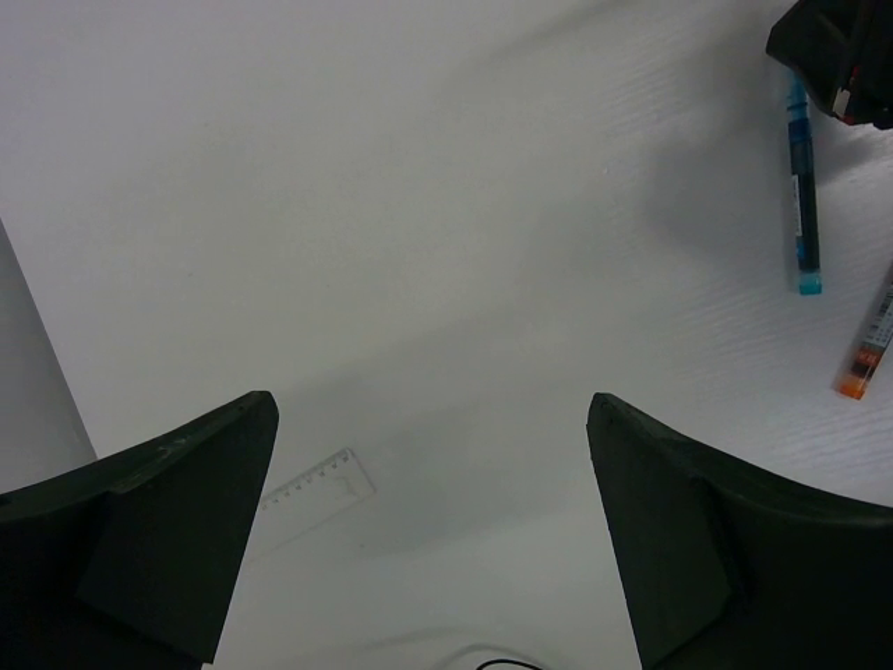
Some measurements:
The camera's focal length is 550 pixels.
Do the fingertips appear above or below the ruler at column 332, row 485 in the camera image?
The fingertips appear above the ruler at column 332, row 485 in the camera image.
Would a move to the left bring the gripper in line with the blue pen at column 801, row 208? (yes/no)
No
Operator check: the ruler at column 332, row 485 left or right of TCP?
Should be left.
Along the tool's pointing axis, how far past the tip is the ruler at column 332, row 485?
Roughly 6.6 cm ahead of the tips.
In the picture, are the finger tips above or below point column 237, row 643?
The finger tips appear above point column 237, row 643 in the picture.
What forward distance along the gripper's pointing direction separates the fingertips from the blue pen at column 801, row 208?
13.7 cm forward.
